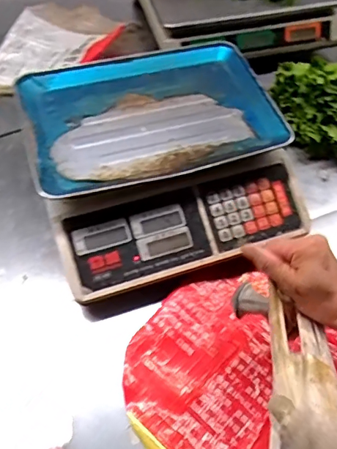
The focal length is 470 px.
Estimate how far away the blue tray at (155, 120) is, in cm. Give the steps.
Opposite edges: (27, 148), (275, 102)
Real size ≈ 33.7 cm
Size in the image = √((275 - 27)² + (148 - 102)²) = 252 px
Distance from the camera = focal length × real size / size in the image = 470 × 33.7 / 252 = 62.9 cm
